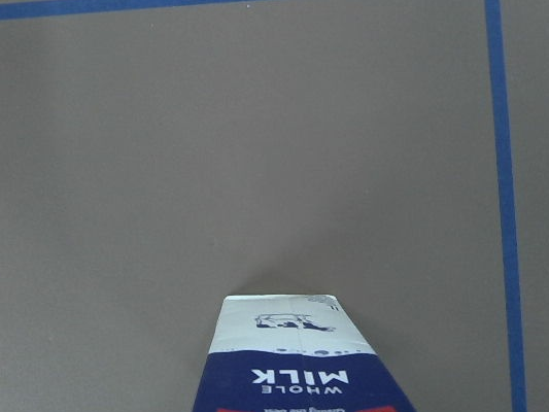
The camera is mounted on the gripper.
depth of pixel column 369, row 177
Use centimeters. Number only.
31.4
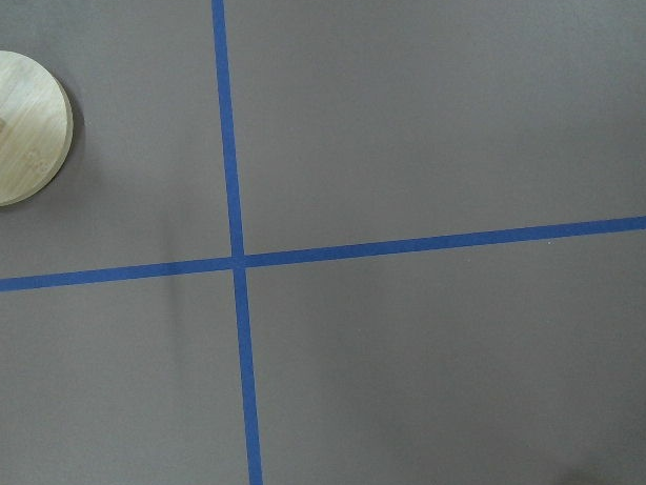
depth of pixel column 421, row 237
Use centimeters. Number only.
38.1
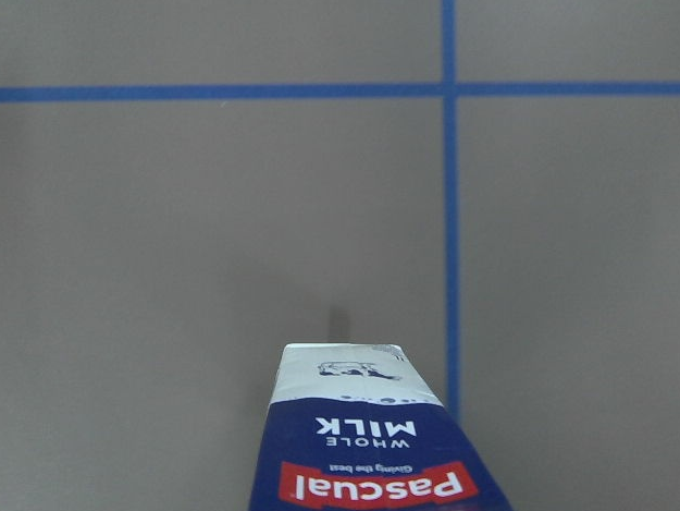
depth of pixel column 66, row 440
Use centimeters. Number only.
35.1
